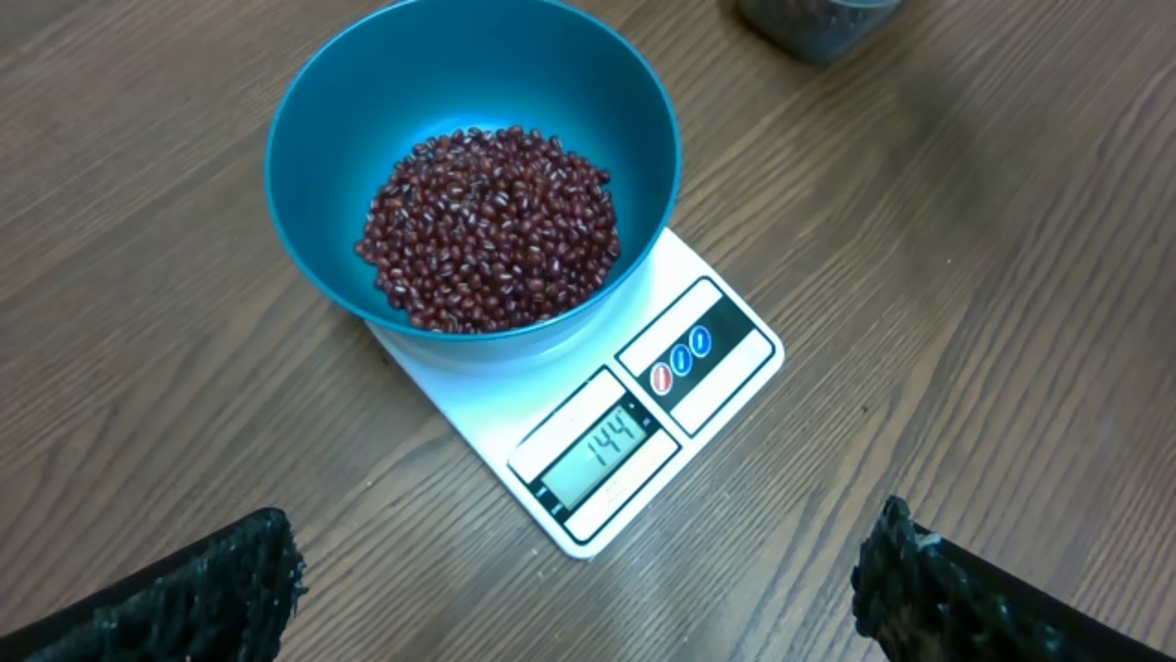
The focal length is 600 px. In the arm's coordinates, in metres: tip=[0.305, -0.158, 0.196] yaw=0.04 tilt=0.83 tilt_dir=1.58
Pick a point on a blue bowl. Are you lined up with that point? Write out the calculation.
Blue bowl: pixel (333, 111)
Where the gripper would land, going straight down: (573, 557)
Offset right in the picture ~ -0.112 m
Offset up in the picture ~ 0.186 m
Picture right, in the arm's axes = (cos(yaw), sin(yaw)) = (cos(0.04), sin(0.04)) = (0.999, 0.040)
Picture up, in the arm's axes = (-sin(yaw), cos(yaw)) = (-0.040, 0.999)
Move = offset right * picture right + offset up * picture up = -0.112 * (0.999, 0.040) + 0.186 * (-0.040, 0.999) = (-0.119, 0.181) m
Target = tip + move = (0.305, -0.158) + (-0.119, 0.181) = (0.186, 0.023) m
Length of the move = sqrt((-0.119)**2 + 0.181**2) = 0.217 m
Lined up (within 0.02 m)? 0.217 >= 0.02, so no
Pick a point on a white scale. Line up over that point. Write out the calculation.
White scale: pixel (726, 376)
Where the gripper would land, going straight down: (573, 557)
Offset right in the picture ~ 0.077 m
Offset up in the picture ~ 0.087 m
Picture right, in the arm's axes = (cos(yaw), sin(yaw)) = (cos(0.04), sin(0.04)) = (0.999, 0.040)
Picture up, in the arm's axes = (-sin(yaw), cos(yaw)) = (-0.040, 0.999)
Move = offset right * picture right + offset up * picture up = 0.077 * (0.999, 0.040) + 0.087 * (-0.040, 0.999) = (0.073, 0.090) m
Target = tip + move = (0.305, -0.158) + (0.073, 0.090) = (0.378, -0.068) m
Length of the move = sqrt(0.073**2 + 0.090**2) = 0.116 m
Lined up before the move (within 0.02 m)? 0.116 >= 0.02, so no
